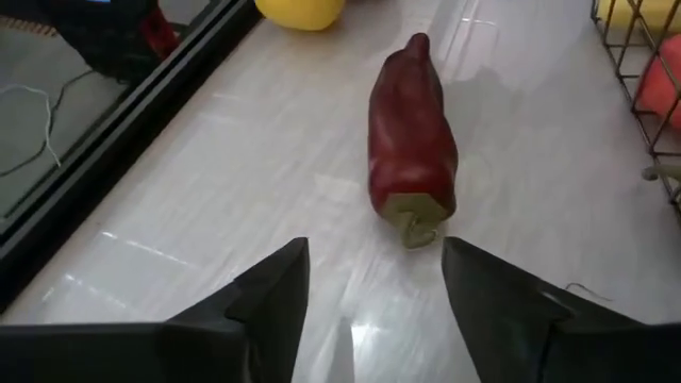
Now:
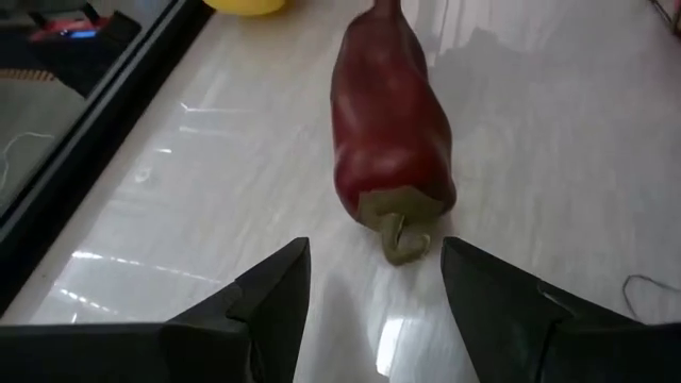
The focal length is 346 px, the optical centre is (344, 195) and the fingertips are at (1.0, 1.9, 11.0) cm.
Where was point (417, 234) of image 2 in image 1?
[427, 229]
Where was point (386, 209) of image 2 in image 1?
[406, 208]
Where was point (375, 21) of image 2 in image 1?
[407, 60]
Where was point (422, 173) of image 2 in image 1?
[435, 186]
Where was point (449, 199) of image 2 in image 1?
[451, 208]
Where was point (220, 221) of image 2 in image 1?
[252, 207]
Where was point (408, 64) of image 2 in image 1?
[431, 100]
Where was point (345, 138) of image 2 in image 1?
[378, 152]
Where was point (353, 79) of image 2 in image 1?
[388, 105]
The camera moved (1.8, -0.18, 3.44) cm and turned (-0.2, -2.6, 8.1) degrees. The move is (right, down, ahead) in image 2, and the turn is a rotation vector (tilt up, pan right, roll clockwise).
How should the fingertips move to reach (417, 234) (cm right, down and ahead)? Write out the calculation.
Match in image 1: (427, 229)
Lens distortion: small, but the shift is too small to rely on once the turn is undone
Depth ≈ 12.4 cm
Right of the camera = (x - centre x) · depth / focal length = (417 - 344) · 12.4 / 346 = 2.6 cm
Down from the camera = (y - centre y) · depth / focal length = (234 - 195) · 12.4 / 346 = 1.4 cm
Offset = (right, down, depth) - fingertips = (2.6, 1.4, 12.4) - (1.0, 1.9, 11.0) = (1.6, -0.5, 1.4) cm
Between the fingers? no
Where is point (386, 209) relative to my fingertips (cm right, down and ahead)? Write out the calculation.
Match in image 1: (406, 208)
Lens distortion: small
With the camera's turn undone = (406, 208) rotated by (0.2, 2.6, -8.1) degrees = (423, 197)
Parallax in x = 423 - 386 = 37 px
Pixels from centre = 423 - 344 = 79 px
Depth = (focal length · move right - pixels from centre · move ahead) / parallax = (346 · 1.8 - 79 · 3.44) / 37 = (622.8 - 271.76) / 37 = 351.04 / 37 = 9.5 cm
Right of the camera = (x - centre x) · depth / focal length = (386 - 344) · 9.5 / 346 = 1.2 cm
Down from the camera = (y - centre y) · depth / focal length = (209 - 195) · 9.5 / 346 = 0.4 cm
Offset = (right, down, depth) - fingertips = (1.2, 0.4, 9.5) - (1.0, 1.9, 11.0) = (0.2, -1.5, -1.5) cm
Between the fingers? no
